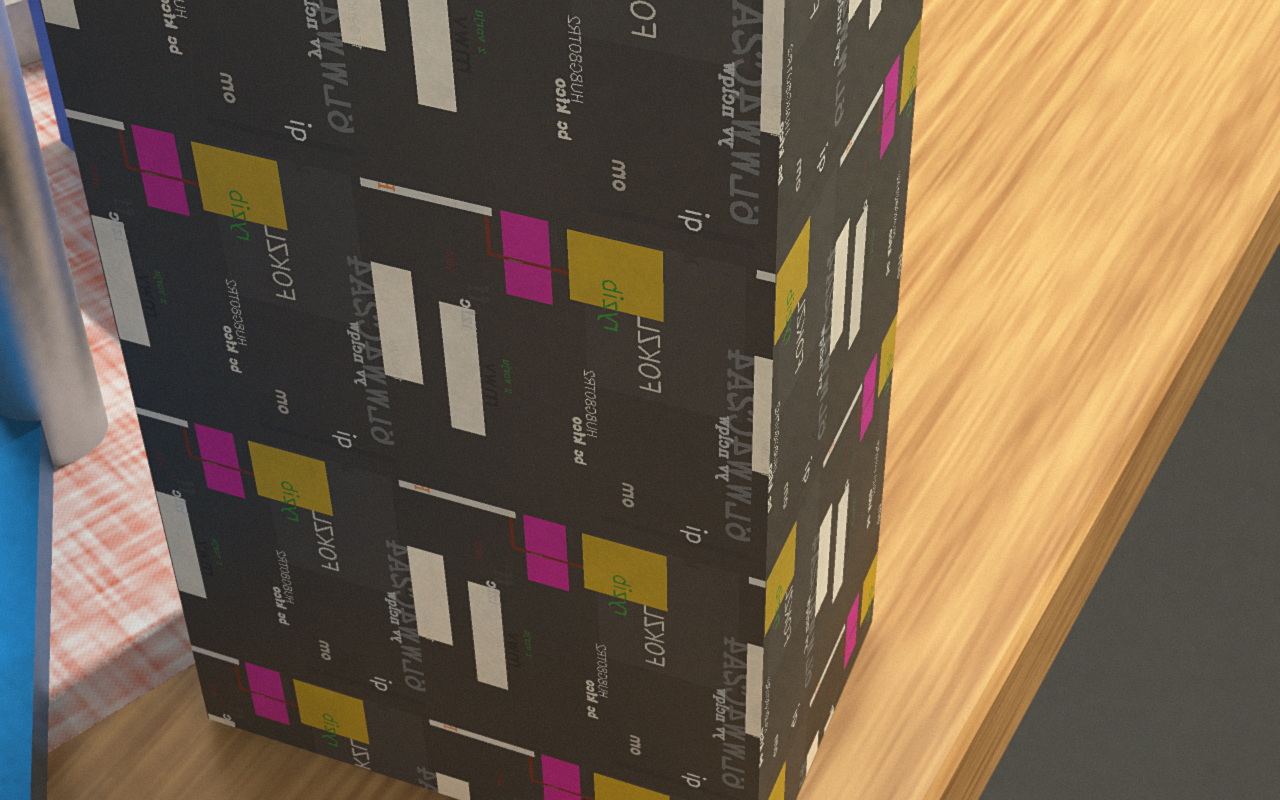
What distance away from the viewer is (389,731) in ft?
1.123

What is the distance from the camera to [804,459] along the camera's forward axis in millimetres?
290

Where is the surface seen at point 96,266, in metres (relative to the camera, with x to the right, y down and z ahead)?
(-0.115, -0.028, 0.454)

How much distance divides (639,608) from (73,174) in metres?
0.234

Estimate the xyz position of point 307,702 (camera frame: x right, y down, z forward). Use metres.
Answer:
(-0.054, 0.049, 0.346)

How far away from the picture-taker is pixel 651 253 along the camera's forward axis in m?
0.256

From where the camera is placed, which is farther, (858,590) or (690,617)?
(858,590)

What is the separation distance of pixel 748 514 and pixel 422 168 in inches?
2.43

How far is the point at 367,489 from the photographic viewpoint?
1.001 feet

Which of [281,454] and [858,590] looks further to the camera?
[858,590]

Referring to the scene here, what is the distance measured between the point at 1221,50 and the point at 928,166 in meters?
0.087

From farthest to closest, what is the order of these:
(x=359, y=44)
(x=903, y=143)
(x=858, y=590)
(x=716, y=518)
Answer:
1. (x=858, y=590)
2. (x=903, y=143)
3. (x=716, y=518)
4. (x=359, y=44)

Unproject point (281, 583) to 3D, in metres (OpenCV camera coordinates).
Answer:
(-0.055, 0.028, 0.328)

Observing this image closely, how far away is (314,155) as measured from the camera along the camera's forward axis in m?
0.267

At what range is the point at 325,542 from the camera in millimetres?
317

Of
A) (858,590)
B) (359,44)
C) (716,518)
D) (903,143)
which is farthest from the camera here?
(858,590)

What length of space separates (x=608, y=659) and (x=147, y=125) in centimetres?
9.9

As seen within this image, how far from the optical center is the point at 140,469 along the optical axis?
1.337 ft

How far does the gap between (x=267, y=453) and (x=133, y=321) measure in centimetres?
2.7

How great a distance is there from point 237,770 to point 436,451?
0.089m

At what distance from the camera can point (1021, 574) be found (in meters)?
0.384

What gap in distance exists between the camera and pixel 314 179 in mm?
269
